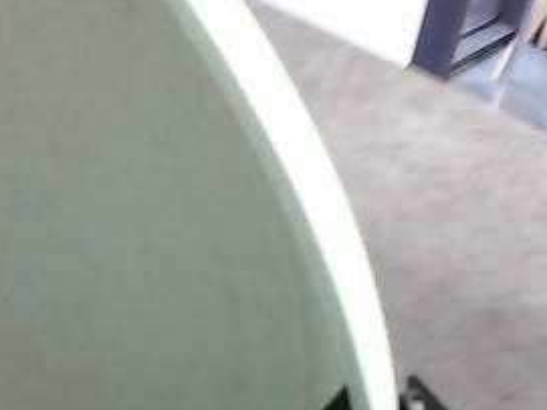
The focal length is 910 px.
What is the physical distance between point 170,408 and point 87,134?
0.170 feet

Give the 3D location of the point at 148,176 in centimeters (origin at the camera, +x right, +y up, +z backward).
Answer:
(-1.8, 0.4, -14.0)

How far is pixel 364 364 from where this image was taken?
103 millimetres

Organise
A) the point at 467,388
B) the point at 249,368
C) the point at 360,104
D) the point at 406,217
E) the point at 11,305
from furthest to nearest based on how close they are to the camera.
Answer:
the point at 360,104 → the point at 406,217 → the point at 467,388 → the point at 11,305 → the point at 249,368

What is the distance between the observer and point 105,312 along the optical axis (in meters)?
0.164

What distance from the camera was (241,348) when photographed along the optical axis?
0.144 meters

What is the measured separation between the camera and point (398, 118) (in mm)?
809

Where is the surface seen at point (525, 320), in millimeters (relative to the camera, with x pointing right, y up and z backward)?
(169, -78, -600)

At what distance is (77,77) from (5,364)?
0.077 meters

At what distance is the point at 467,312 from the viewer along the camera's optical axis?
596mm

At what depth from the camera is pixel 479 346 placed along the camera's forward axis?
0.567m

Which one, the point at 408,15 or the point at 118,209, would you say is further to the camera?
the point at 408,15

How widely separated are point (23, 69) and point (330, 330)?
0.072m

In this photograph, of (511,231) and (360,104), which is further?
(360,104)

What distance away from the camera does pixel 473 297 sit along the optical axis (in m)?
0.610

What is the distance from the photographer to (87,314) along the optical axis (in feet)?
0.550

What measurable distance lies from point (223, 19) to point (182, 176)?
0.047 meters

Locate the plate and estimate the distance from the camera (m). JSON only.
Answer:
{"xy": [29, 241], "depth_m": 0.168}
